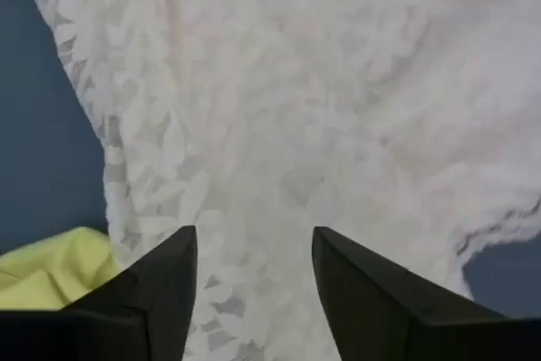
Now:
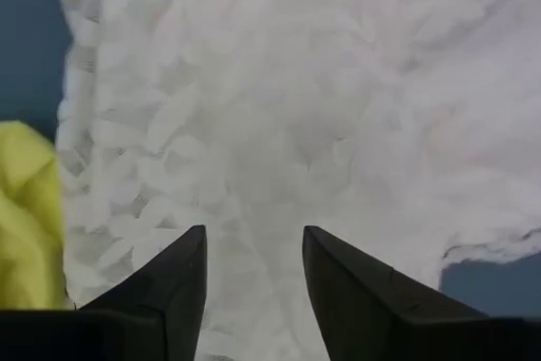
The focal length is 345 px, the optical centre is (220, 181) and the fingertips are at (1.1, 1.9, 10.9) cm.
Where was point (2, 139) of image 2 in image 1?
[74, 242]
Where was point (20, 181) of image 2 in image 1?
[92, 272]
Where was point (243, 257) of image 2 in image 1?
[276, 291]
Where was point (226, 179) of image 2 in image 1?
[246, 234]
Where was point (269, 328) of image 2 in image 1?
[318, 352]
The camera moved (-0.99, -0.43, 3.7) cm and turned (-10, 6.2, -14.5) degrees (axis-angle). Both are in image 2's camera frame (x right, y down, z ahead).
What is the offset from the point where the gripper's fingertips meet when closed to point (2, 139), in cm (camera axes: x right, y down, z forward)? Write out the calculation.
Same point in image 1: (74, 242)
Lens distortion: small
Corrected for the turn = (74, 242) rotated by (10, -6.2, 14.5) degrees = (25, 138)
Shift in x = 25 - 2 = 23 px
Pixels from centre = 25 - 220 = -195 px
Depth = (focal length * move right - pixels from centre * move ahead) / shift = (345 * (-0.99) - (-195) * 3.7) / 23 = (-341.55 - (-721.5)) / 23 = 379.95 / 23 = 16.5 cm
Right of the camera ≈ -10.6 cm
Down from the camera ≈ -2.1 cm
From the fingertips = (right, down, depth) - fingertips = (-10.6, -2.1, 16.5) - (1.1, 1.9, 10.9) = (-11.7, -4.0, 5.6) cm
Would the fingertips close on that exact spot? no
